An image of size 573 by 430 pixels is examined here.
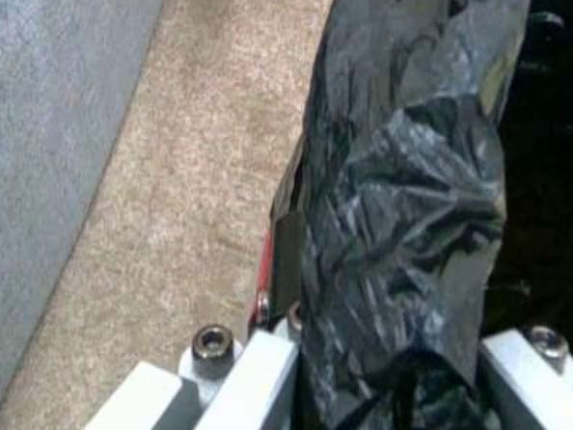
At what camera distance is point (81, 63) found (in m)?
0.38

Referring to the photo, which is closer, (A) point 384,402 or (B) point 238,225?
(A) point 384,402

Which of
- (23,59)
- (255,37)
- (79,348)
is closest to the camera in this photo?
(23,59)

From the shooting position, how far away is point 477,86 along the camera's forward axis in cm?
7.0

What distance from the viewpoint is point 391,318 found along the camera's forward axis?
0.233ft

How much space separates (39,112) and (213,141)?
192 millimetres

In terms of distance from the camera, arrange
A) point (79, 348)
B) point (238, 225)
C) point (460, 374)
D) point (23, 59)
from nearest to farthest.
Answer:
1. point (460, 374)
2. point (23, 59)
3. point (79, 348)
4. point (238, 225)

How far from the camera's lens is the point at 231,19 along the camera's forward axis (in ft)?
1.92

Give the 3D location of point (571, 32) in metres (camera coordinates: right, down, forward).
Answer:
(0.115, -0.055, 0.185)

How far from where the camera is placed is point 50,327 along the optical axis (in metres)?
0.40

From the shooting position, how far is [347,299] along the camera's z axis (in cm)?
7.6

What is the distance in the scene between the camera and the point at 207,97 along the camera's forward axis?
526mm

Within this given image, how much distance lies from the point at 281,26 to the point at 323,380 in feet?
1.79

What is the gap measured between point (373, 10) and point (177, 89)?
18.43 inches

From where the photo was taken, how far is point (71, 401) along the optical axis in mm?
380

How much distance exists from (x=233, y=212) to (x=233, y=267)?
0.05 metres

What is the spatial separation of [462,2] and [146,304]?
383 millimetres

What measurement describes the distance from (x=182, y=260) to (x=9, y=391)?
15.6 cm

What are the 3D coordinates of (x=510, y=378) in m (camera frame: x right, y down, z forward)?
(0.038, 0.020, 0.078)

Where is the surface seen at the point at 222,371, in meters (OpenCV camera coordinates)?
(-0.012, 0.023, 0.093)

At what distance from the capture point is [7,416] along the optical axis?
1.217 feet

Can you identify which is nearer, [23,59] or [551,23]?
[551,23]

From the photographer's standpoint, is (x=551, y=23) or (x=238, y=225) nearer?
(x=551, y=23)
